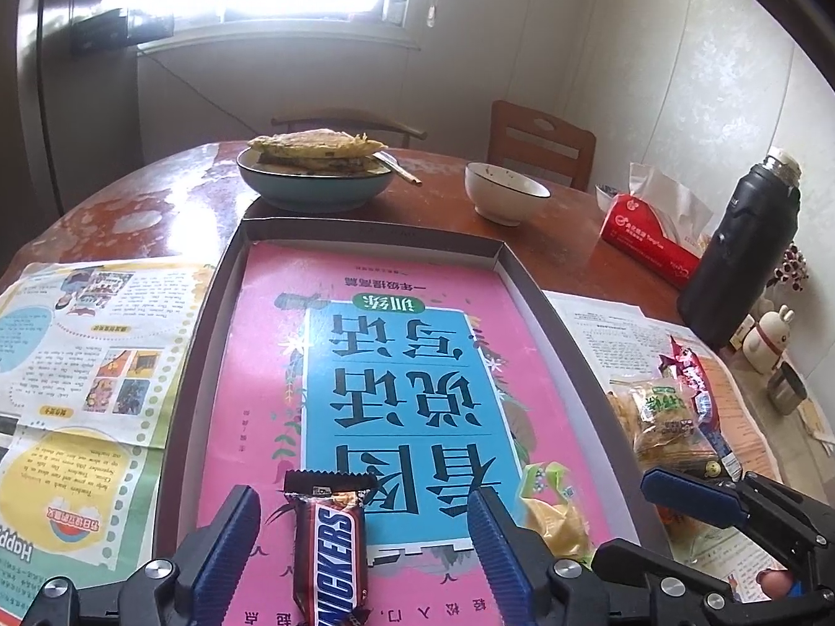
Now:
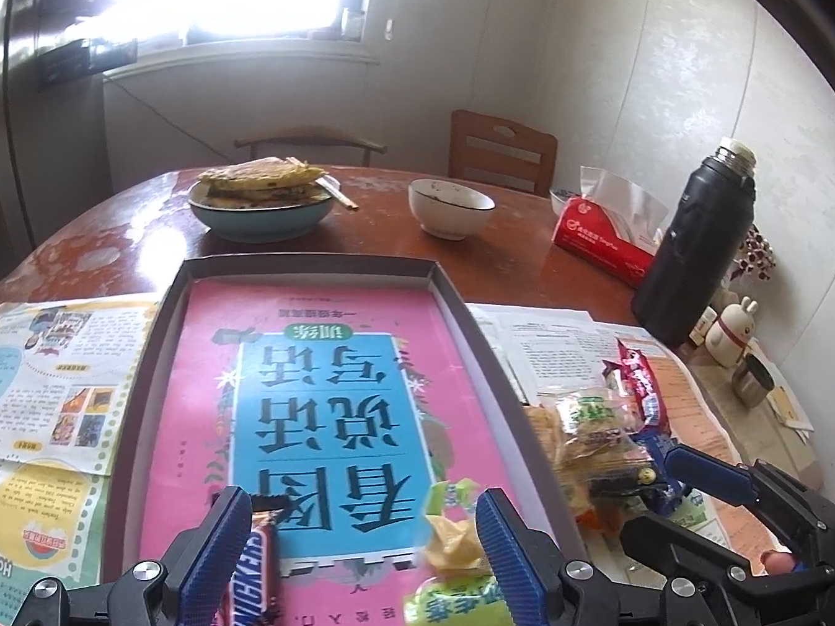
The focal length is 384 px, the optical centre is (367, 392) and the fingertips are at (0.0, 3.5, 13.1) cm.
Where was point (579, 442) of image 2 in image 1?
[656, 430]
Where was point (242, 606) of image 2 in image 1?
[329, 601]
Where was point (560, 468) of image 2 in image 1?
[638, 456]
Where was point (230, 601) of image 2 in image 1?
[314, 596]
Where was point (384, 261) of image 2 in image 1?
[453, 237]
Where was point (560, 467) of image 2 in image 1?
[637, 455]
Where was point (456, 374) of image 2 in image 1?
[531, 356]
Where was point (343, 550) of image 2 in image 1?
[431, 536]
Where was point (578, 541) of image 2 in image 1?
[661, 529]
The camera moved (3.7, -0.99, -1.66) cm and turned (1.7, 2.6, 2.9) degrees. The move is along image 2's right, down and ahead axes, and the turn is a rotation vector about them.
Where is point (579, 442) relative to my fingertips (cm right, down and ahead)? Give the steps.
Match in image 1: (656, 430)
Lens distortion: too large to triangulate
Estimated depth ≈ 19.9 cm
Right of the camera ≈ 12.4 cm
Down from the camera ≈ 2.9 cm
From the fingertips = (right, down, depth) - fingertips = (12.4, 2.9, 19.9) - (0.0, 3.5, 13.1) = (12.4, -0.6, 6.8) cm
Between the fingers? no
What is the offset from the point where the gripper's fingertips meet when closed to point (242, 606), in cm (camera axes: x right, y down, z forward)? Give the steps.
Match in image 1: (329, 601)
Lens distortion: too large to triangulate
Estimated depth ≈ 13.6 cm
Right of the camera ≈ -5.2 cm
Down from the camera ≈ 8.9 cm
From the fingertips = (right, down, depth) - fingertips = (-5.2, 8.9, 13.6) - (0.0, 3.5, 13.1) = (-5.2, 5.4, 0.5) cm
Between the fingers? no
